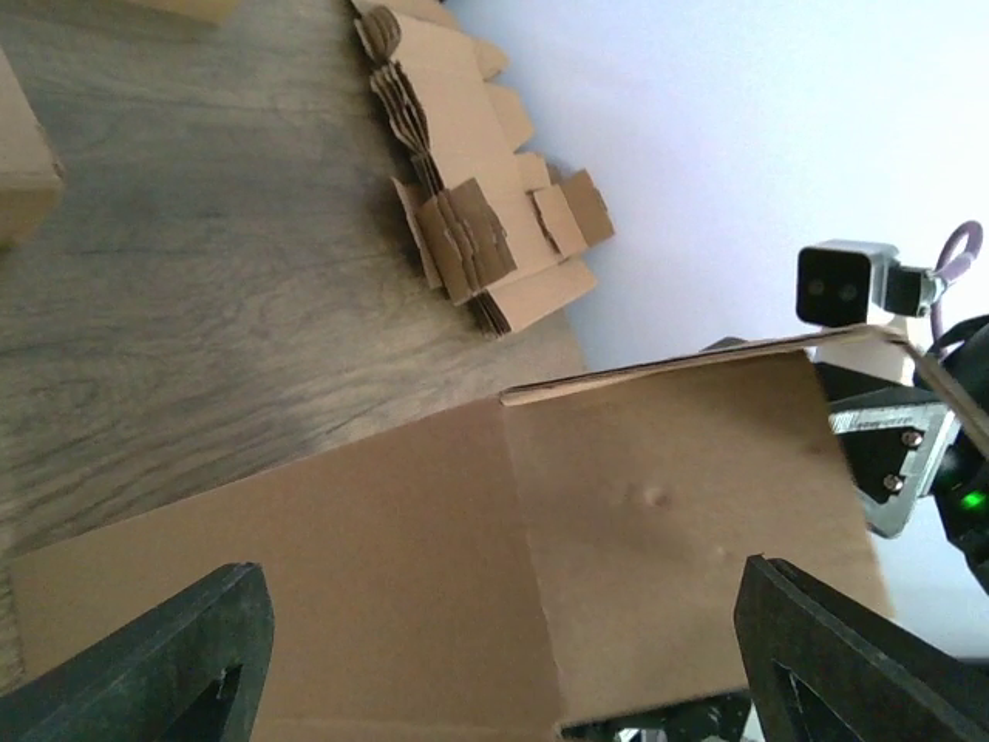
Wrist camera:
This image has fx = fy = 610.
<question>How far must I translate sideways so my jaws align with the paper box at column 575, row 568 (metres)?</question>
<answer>right 0.014 m</answer>
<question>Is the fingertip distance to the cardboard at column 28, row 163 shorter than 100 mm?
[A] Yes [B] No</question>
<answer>B</answer>
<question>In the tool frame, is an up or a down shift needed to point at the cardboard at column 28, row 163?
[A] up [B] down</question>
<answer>A</answer>
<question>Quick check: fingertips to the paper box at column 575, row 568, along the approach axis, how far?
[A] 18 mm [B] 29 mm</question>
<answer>A</answer>
